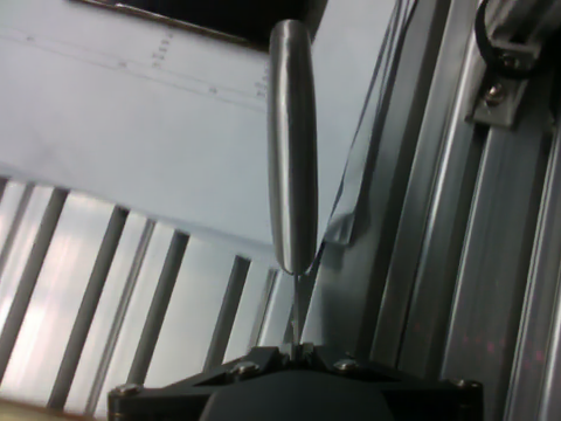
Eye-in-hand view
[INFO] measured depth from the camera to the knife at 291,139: 15.9 centimetres
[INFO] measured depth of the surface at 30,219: 33.1 centimetres
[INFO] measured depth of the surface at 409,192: 30.7 centimetres
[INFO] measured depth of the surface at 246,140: 31.7 centimetres
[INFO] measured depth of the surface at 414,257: 29.9 centimetres
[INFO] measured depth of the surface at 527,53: 28.0 centimetres
